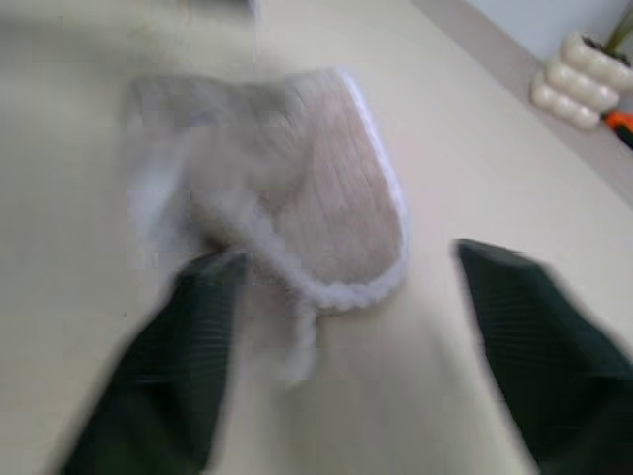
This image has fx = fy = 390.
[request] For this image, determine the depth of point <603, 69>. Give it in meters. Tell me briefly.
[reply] The estimated depth of point <603, 69> from the camera is 0.442 meters.
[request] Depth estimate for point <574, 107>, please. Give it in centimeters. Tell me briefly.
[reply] The camera sees point <574, 107> at a depth of 47.4 centimeters.
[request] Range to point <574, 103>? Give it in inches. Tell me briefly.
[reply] The distance from the camera to point <574, 103> is 18.6 inches.
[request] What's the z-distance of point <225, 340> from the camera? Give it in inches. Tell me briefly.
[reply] The distance between the lens and point <225, 340> is 3.2 inches.
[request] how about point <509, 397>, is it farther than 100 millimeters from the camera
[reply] No.
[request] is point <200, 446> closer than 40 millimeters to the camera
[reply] No.
